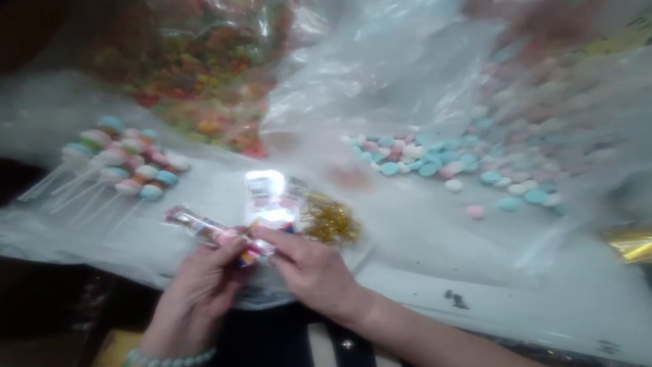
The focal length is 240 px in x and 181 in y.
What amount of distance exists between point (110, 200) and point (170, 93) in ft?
0.98

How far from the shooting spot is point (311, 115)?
20.1 cm

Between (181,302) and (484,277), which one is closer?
(181,302)

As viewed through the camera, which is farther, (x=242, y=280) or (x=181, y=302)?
(x=242, y=280)

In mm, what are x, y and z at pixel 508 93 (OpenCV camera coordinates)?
(272, -176, 415)

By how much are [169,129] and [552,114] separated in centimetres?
60.5

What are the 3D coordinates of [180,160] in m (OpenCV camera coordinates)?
(-0.236, -0.050, 0.368)

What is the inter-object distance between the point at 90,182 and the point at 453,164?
55.0 cm

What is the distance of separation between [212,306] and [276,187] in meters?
0.22

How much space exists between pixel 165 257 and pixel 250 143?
25.4cm

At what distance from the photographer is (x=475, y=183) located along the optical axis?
429 mm

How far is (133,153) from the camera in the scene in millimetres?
323

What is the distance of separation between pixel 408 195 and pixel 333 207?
12.5cm

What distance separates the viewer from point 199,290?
0.658ft

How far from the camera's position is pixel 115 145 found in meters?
0.32

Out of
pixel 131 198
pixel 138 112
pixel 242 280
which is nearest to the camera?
pixel 242 280

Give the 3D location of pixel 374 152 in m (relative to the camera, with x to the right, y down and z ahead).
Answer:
(0.077, -0.064, 0.407)

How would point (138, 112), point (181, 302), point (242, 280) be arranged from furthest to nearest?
1. point (138, 112)
2. point (242, 280)
3. point (181, 302)

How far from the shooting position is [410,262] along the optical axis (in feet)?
1.10

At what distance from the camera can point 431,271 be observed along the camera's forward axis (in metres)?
0.33

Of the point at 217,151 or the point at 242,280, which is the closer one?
the point at 242,280

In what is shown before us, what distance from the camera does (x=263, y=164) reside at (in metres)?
0.38

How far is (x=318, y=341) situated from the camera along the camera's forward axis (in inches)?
9.28
